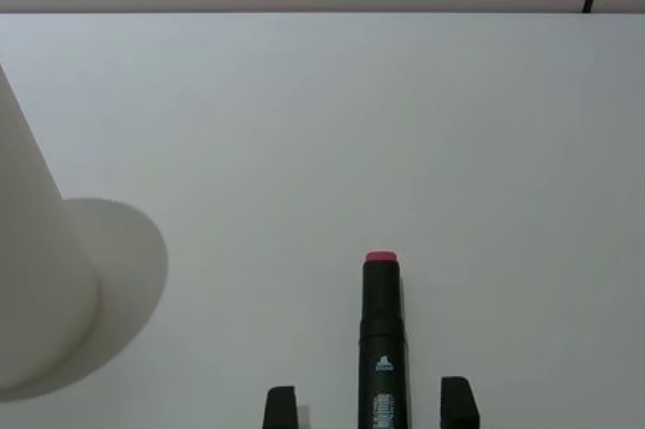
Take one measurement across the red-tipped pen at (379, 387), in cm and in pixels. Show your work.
True size ≈ 1.5 cm
Edges: (359, 387), (407, 387)
Size in the image = 407 - 359 = 48 px
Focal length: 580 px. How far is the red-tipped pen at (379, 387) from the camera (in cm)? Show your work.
Depth = focal length · true size / size in the image = 580 · 1.5 / 48 = 18.1 cm
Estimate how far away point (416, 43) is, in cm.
31.7
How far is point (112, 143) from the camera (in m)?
0.280
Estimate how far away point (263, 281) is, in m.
0.226
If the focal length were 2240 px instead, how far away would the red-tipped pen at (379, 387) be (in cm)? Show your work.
Depth = focal length · true size / size in the image = 2240 · 1.5 / 48 = 70.0 cm
